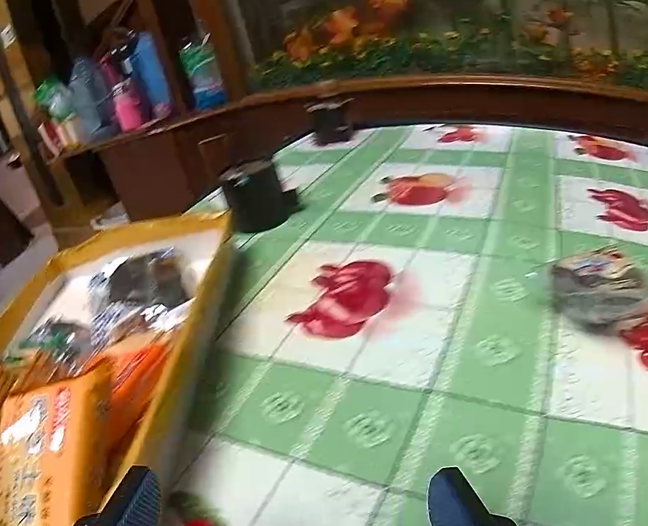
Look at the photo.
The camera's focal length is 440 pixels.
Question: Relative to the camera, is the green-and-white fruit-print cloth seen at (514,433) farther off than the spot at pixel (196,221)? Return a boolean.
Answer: False

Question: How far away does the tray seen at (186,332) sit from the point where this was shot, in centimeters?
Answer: 21.7 centimeters

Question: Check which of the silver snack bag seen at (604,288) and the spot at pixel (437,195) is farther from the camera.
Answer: The spot at pixel (437,195)

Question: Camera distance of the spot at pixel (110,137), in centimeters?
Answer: 156.0 centimeters

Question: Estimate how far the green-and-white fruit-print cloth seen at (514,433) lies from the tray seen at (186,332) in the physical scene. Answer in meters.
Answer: 0.171 meters

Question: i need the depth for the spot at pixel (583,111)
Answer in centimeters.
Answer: 104.9 centimeters

